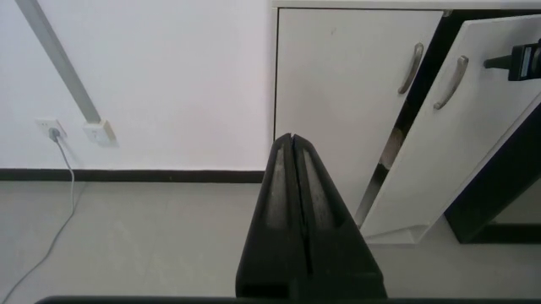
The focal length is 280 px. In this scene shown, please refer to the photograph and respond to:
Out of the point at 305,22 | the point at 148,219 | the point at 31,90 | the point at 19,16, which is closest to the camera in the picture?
the point at 305,22

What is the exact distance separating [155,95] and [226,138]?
0.257m

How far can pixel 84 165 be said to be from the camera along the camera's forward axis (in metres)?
1.039

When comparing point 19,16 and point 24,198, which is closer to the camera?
point 19,16

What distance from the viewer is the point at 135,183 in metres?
1.087

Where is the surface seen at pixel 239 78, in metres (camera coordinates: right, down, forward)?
(-0.084, -0.214, 0.786)

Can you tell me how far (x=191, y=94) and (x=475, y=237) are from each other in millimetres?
1037

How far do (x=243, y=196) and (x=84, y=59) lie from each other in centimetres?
65.1

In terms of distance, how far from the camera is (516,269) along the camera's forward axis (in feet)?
2.928

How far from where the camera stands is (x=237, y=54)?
735mm

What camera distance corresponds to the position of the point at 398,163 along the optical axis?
0.619 m

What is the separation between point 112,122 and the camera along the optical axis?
89.1 centimetres

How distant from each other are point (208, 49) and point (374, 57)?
0.447 metres

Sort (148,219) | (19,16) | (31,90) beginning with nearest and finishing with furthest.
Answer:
(19,16) → (31,90) → (148,219)

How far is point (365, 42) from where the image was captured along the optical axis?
0.424 metres

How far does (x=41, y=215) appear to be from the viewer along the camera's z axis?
1001 mm

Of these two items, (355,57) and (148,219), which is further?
(148,219)

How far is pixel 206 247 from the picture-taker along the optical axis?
0.923 meters

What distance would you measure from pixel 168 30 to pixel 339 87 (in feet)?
1.539

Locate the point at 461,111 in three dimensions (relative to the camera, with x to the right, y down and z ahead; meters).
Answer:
(0.366, -0.081, 0.524)

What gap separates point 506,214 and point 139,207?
121.0 cm

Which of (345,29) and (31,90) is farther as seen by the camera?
(31,90)

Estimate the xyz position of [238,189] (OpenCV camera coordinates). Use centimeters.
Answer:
(-11.7, 13.3, 107.1)
